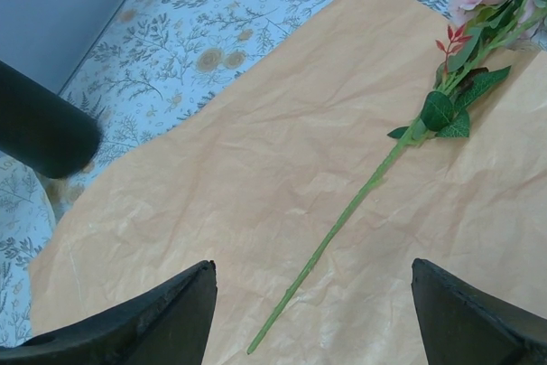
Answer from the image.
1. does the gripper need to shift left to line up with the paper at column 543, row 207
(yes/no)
no
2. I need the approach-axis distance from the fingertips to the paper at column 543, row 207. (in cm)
10.0
